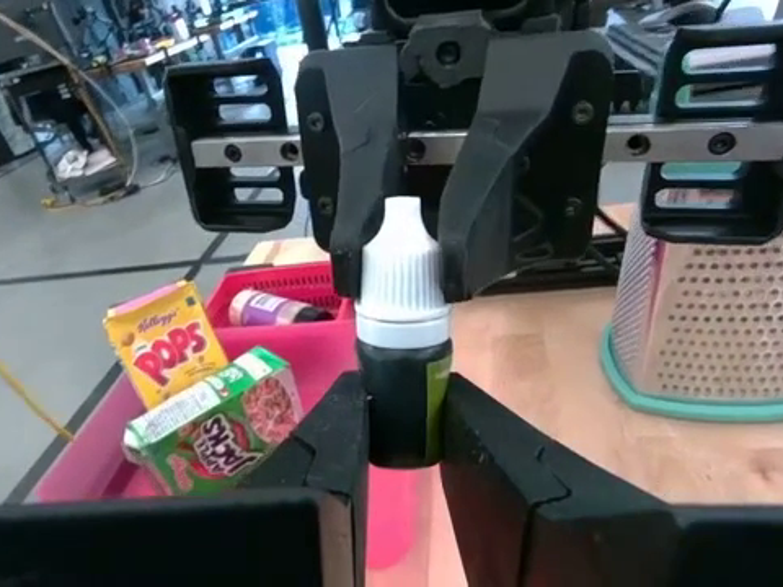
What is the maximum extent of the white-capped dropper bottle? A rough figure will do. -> 48 millimetres.
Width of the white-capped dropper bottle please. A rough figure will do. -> 16 millimetres.
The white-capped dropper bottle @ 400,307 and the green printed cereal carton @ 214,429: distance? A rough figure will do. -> 321 millimetres.
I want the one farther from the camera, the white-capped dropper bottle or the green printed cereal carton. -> The green printed cereal carton.
